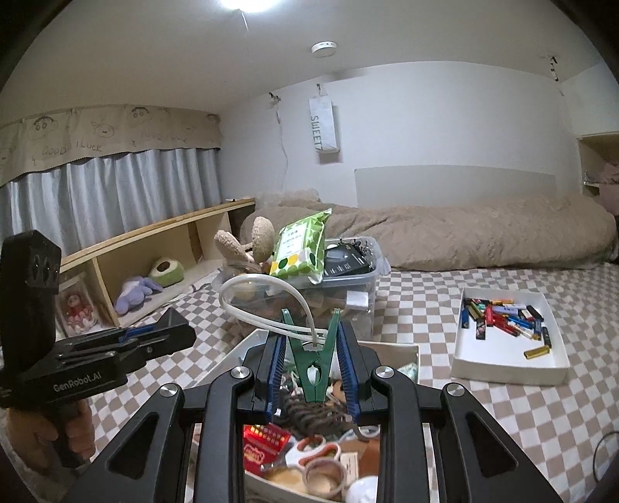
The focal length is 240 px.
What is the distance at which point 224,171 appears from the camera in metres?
1.421

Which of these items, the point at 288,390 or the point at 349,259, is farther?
the point at 349,259

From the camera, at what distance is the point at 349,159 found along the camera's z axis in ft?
3.680

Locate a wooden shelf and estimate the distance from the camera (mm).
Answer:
[155,248], 953 mm

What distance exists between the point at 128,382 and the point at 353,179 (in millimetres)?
1234

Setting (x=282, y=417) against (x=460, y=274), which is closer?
(x=282, y=417)

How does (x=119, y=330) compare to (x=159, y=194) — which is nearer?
(x=119, y=330)

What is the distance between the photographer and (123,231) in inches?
34.15

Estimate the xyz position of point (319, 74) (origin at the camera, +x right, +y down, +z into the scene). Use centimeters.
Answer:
(4.1, -100.9, 95.8)

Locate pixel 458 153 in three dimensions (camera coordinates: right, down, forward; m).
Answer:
(0.704, -0.541, 0.897)

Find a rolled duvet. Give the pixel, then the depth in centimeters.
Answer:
[464, 232], 75.4 centimeters

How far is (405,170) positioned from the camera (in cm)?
103.1

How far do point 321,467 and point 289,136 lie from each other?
1369 millimetres

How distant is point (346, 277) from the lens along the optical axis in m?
0.435

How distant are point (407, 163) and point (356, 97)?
42.9 cm

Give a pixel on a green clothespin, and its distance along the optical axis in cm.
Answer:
[314,366], 11.3 cm

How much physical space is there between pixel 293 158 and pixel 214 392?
1.325m

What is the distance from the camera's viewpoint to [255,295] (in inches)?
19.12

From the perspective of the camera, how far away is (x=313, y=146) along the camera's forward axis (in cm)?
115.9

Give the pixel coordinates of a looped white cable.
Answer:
(263,298)

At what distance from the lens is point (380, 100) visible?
0.937 m
